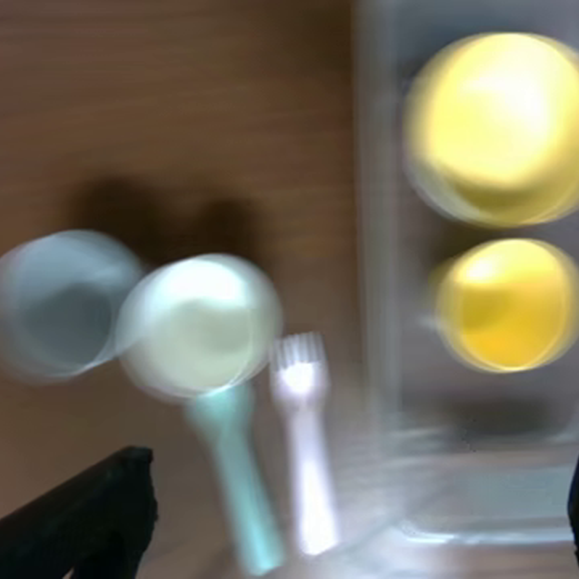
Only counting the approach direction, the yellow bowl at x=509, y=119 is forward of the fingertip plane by 28.7 centimeters.
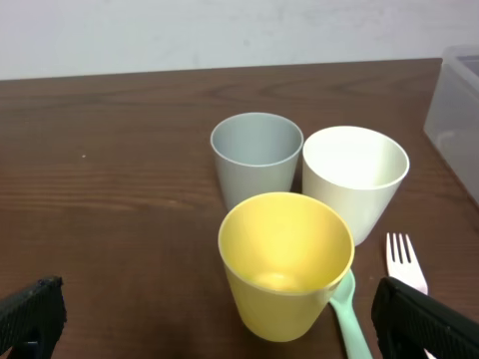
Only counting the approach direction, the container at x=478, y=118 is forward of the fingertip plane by 22.1 centimeters.
